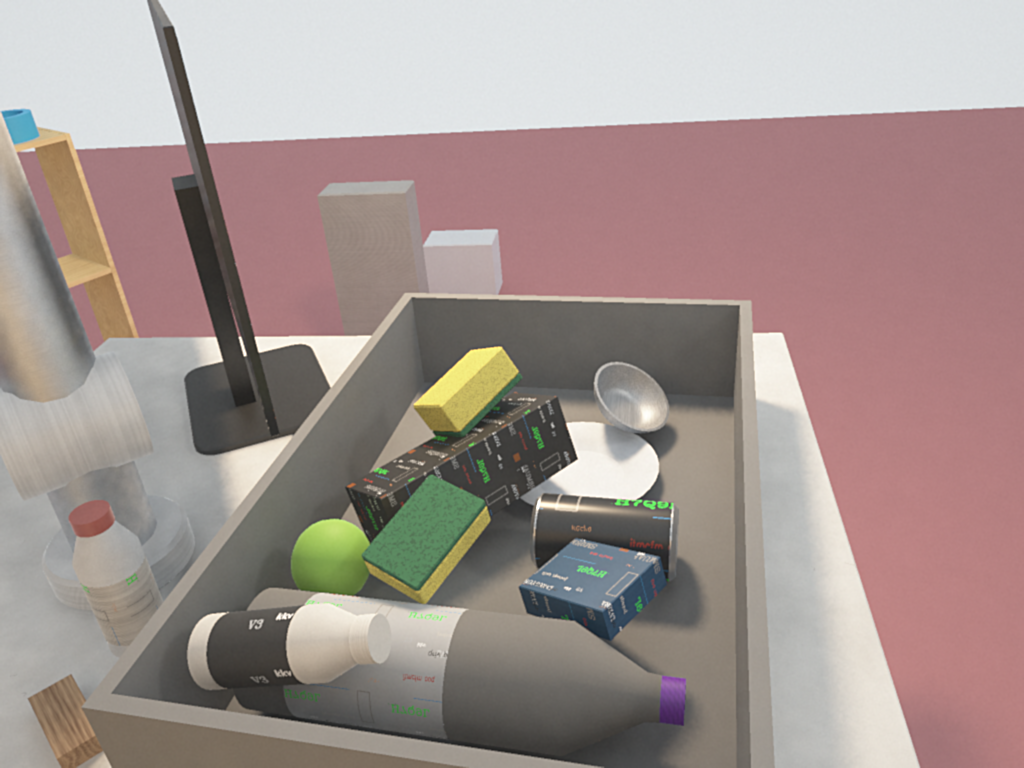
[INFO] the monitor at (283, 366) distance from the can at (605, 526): 0.572 m
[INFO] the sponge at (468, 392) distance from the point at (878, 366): 1.844 m
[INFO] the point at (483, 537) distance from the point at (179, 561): 0.281 m
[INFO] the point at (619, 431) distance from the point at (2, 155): 0.606 m
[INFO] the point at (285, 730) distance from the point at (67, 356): 0.376 m
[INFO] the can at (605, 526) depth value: 0.694 m
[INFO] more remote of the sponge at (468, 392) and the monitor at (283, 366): the monitor
